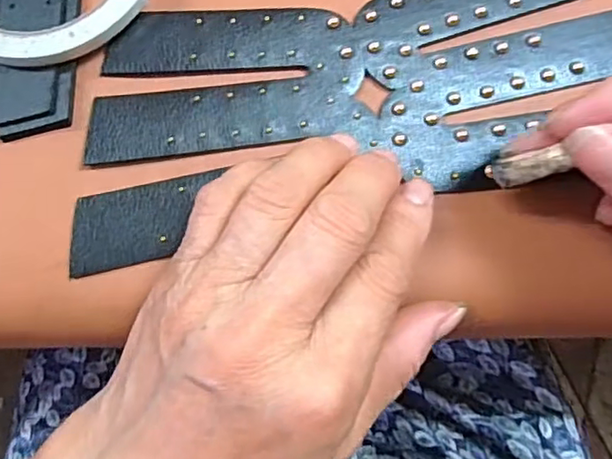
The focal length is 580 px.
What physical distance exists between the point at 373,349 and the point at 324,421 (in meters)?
0.025

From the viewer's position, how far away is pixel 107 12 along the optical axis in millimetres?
193

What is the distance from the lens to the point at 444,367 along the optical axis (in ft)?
1.440

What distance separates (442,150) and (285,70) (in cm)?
6.3

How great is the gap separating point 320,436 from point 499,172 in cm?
9.8

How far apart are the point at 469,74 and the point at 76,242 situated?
0.156 m

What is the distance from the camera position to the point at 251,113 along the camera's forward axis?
0.209 metres

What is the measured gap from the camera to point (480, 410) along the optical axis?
15.91 inches

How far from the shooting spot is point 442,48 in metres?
0.224

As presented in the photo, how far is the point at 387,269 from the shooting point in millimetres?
183

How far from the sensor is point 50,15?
0.648 feet

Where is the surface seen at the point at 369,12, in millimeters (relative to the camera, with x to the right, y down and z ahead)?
(23, -84, 222)

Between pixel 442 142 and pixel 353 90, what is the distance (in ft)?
0.119

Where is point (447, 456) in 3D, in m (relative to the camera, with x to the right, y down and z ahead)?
(0.080, 0.132, 0.399)

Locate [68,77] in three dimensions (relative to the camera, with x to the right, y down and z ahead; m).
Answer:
(-0.087, -0.056, 0.198)

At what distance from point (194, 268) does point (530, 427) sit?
298 millimetres

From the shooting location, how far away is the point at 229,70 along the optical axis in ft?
0.693

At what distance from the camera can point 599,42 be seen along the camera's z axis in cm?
23.6
